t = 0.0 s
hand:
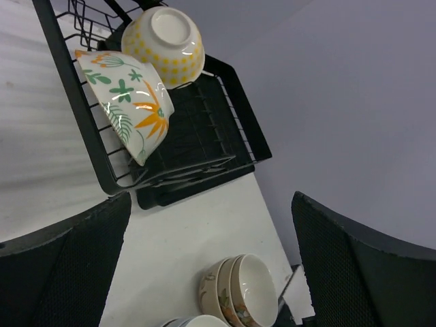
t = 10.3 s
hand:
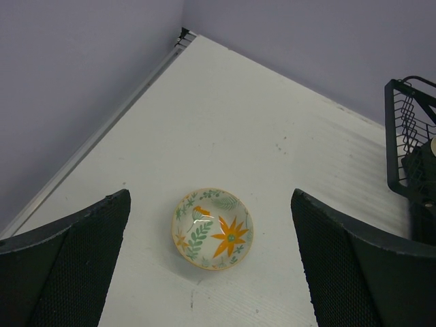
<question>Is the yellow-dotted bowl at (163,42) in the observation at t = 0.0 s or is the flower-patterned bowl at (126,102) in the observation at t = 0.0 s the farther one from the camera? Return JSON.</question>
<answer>{"result": "yellow-dotted bowl"}</answer>
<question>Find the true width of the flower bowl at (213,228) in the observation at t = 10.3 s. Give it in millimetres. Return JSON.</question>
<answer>{"result_mm": 120}</answer>
